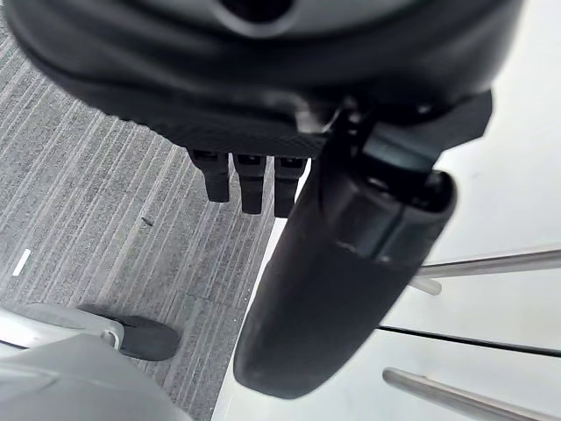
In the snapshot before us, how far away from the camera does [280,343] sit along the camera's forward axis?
77 millimetres

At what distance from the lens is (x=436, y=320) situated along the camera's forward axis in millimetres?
173

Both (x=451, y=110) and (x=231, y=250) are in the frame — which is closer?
(x=451, y=110)

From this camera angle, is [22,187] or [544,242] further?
[22,187]

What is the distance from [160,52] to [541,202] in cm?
18.5

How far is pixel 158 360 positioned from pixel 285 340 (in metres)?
0.614

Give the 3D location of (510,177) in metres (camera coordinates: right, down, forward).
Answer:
(0.135, -0.026, 0.165)

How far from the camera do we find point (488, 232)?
6.44 inches

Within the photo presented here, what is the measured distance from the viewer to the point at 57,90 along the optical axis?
0.575m

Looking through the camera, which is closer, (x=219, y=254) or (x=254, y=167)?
(x=254, y=167)

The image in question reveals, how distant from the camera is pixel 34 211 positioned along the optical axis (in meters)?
0.519

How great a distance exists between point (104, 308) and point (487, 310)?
0.633 meters

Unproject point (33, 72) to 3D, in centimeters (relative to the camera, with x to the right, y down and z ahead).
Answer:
(-55.6, -31.6, 56.5)

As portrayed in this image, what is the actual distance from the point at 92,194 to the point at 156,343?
33.8cm

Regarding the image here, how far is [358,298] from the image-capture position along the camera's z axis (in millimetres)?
63

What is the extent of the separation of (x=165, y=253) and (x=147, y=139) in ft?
0.874

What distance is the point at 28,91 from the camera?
0.555 m

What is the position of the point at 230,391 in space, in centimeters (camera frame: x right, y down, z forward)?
(-12.6, 35.3, 54.9)

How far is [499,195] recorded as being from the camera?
0.548 feet

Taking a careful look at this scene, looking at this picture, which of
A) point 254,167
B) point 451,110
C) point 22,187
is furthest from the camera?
point 22,187

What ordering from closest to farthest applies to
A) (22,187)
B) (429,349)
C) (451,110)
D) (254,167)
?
(451,110)
(254,167)
(429,349)
(22,187)

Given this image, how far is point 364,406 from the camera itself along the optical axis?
0.666 feet

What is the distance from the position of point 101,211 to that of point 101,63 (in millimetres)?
629
